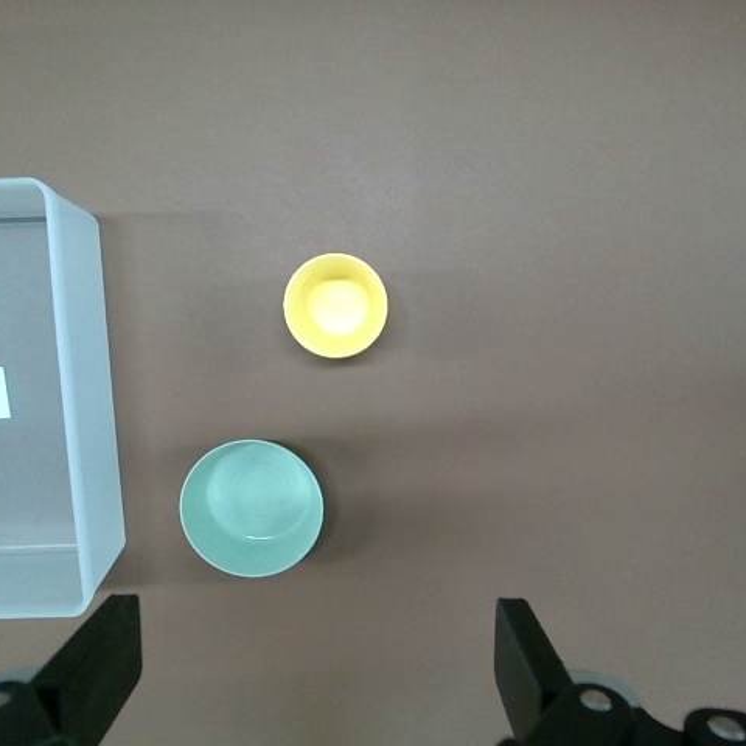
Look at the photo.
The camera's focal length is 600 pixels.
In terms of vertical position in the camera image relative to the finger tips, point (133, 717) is further down.
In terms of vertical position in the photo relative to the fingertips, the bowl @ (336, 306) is further up.
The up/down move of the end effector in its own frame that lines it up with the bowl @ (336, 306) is 9 cm up.
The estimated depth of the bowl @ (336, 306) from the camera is 52 cm.
